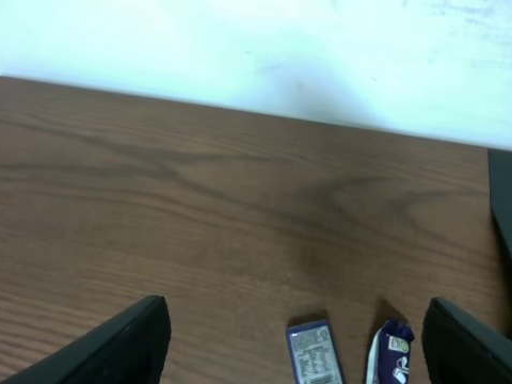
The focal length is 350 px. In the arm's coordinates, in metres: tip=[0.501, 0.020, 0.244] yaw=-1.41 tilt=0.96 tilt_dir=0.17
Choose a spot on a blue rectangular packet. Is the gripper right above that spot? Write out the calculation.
Blue rectangular packet: pixel (389, 351)
Going straight down, the gripper lands at: (292, 362)
Gap right in the picture ≈ 0.082 m
Gap up in the picture ≈ 0.008 m
Picture right, in the arm's axes = (cos(yaw), sin(yaw)) = (cos(-1.41), sin(-1.41)) = (0.160, -0.987)
Picture up, in the arm's axes = (-sin(yaw), cos(yaw)) = (0.987, 0.160)
Move = gap right × picture right + gap up × picture up = 0.082 × (0.160, -0.987) + 0.008 × (0.987, 0.160) = (0.021, -0.080) m
New position = tip + move = (0.501, 0.020) + (0.021, -0.080) = (0.522, -0.060) m
Distance to move = √(0.021² + (-0.080)²) = 0.083 m
Lined up (within 0.02 m)? 0.083 ≥ 0.02, so no
